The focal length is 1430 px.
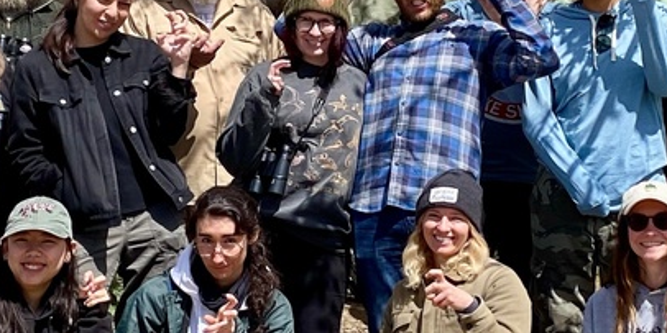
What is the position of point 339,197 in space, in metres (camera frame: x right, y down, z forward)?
(0.02, 0.11, 4.85)

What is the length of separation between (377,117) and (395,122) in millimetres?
85

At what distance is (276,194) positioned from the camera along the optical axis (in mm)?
4868

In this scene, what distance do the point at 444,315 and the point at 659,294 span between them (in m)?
0.66

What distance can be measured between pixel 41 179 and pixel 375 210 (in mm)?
1098

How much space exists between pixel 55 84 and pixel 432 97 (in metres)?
1.26

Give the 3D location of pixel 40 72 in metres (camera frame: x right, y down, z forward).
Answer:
(-0.97, -0.31, 4.77)

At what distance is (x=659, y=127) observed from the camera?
16.3ft

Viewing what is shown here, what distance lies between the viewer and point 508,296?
4407 millimetres

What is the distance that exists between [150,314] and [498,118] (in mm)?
1541

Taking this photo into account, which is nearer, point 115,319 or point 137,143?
point 137,143

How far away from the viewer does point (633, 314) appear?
436 cm

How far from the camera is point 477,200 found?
4456mm

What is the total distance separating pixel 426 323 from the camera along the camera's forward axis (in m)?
4.43

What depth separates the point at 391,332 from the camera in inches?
177

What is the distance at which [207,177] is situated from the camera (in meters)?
5.25

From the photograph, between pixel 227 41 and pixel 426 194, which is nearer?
pixel 426 194

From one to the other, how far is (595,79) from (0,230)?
6.84ft

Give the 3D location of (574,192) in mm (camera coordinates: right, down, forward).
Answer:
(812, 89, 4836)

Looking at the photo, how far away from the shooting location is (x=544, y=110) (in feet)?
16.2
